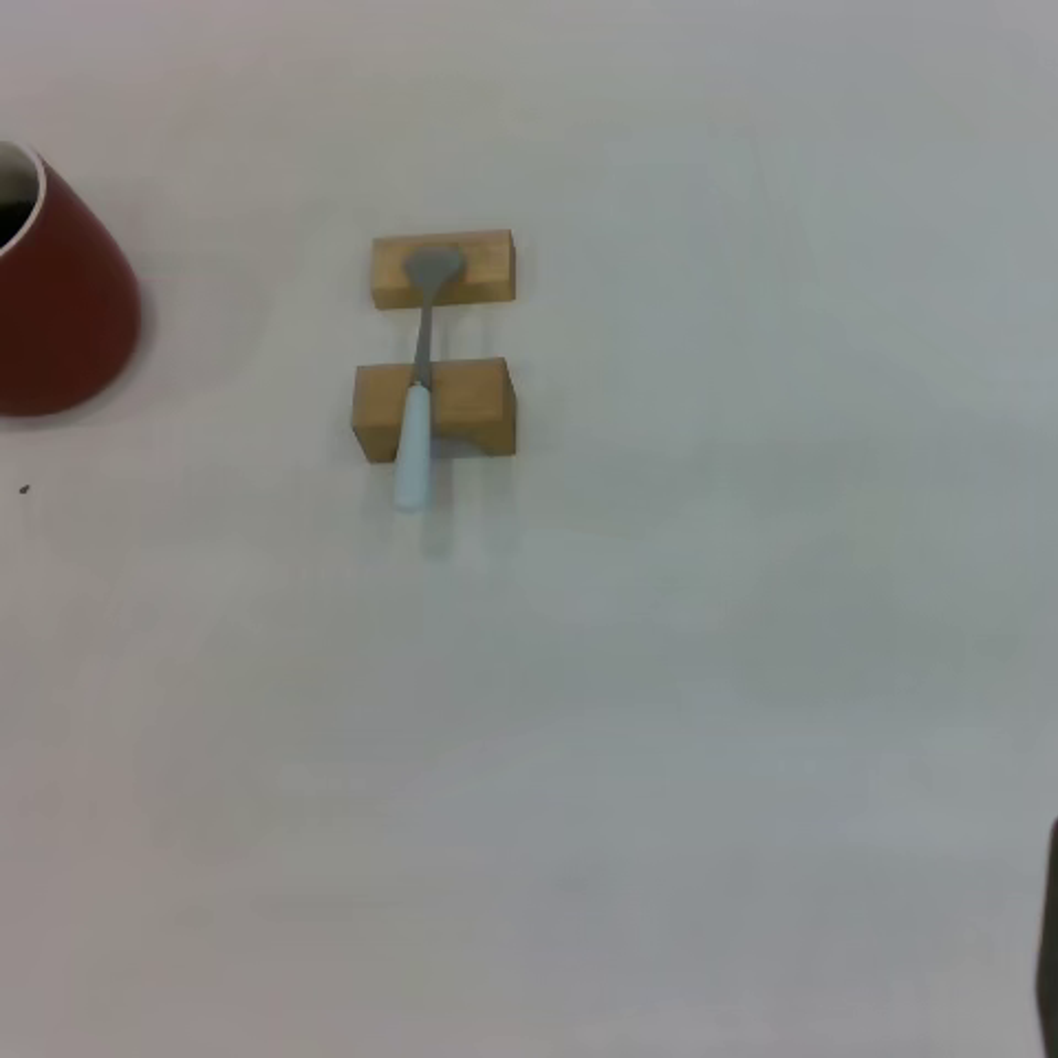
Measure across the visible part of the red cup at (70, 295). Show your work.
Real size ≈ 9.5 cm
Edge pixels: (70, 188), (70, 406)
Size in pixels = 406 - 188 = 218 px
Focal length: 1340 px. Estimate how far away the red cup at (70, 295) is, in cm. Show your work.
Distance = focal length · real size / size in pixels = 1340 · 9.5 / 218 = 58.4 cm
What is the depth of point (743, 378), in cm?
60.6
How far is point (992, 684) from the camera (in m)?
0.53
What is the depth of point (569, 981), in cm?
48.1
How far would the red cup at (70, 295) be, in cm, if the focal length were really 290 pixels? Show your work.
Distance = focal length · real size / size in pixels = 290 · 9.5 / 218 = 12.6 cm
